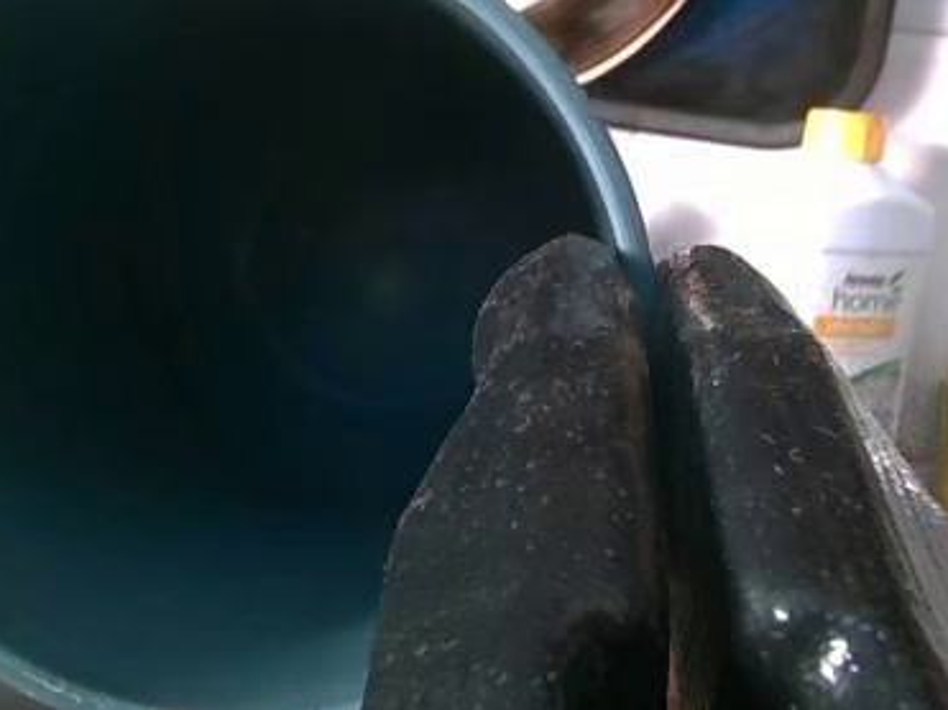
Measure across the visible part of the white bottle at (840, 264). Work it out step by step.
Physical size ≈ 7.3 cm
Edges: (776, 253), (921, 280)
Apparent size = √((921 - 776)² + (280 - 253)²) = 147 px
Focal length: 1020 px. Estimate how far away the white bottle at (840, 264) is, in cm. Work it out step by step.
Distance from the camera = focal length × physical size / apparent size = 1020 × 7.3 / 147 = 50.7 cm
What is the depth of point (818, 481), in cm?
6.2
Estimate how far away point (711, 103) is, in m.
0.549
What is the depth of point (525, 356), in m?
0.072
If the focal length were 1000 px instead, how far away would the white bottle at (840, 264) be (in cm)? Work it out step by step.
Distance from the camera = focal length × physical size / apparent size = 1000 × 7.3 / 147 = 49.7 cm
